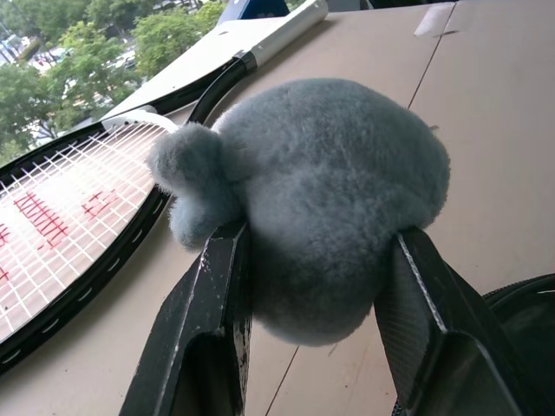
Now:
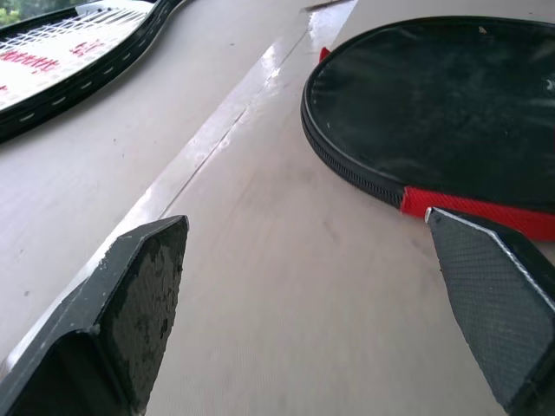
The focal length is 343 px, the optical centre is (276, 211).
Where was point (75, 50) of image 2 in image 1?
[88, 207]
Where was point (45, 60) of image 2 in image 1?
[56, 221]
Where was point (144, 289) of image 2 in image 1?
on the gripper
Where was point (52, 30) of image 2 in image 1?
[75, 156]
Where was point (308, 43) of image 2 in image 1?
hidden
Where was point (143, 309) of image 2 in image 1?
on the gripper
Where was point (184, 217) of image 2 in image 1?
on the gripper
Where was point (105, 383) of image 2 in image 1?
on the gripper
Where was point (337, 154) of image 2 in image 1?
out of view
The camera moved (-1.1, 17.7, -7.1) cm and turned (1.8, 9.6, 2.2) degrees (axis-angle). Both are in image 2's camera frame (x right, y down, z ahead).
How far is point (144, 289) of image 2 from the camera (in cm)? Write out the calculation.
Same point in image 1: it moves with the camera, so can't triangulate
Depth by eye ≈ 7.0 cm
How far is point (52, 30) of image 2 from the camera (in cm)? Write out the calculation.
Same point in image 1: (75, 156)
Lens distortion: small
Without the rotation = (75, 156) rotated by (-1.8, -9.6, -2.2) degrees = (-12, 171)
Disparity in y = 171 - 30 = 141 px
Pixels from centre = 171 - 211 = -40 px
Depth = (focal length · move down - pixels from centre · move ahead) / disparity = (343 · 17.7 - (-40) · (-7.1)) / 141 = (6071.1 - 284) / 141 = 5787.1 / 141 = 41.0 cm
